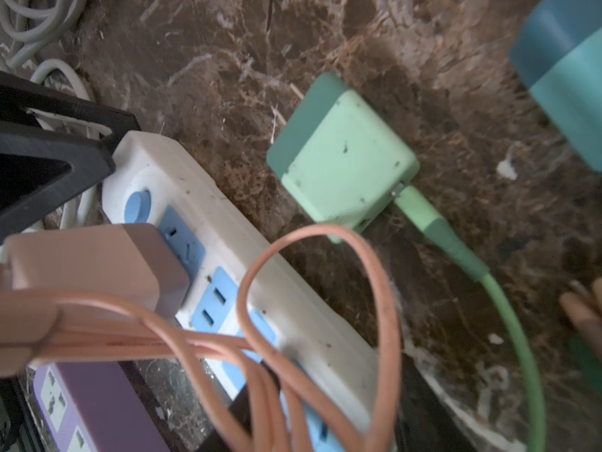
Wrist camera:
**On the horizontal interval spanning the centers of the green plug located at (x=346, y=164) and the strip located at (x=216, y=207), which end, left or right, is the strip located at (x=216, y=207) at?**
left

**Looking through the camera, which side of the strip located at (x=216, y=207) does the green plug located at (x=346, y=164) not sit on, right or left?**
left

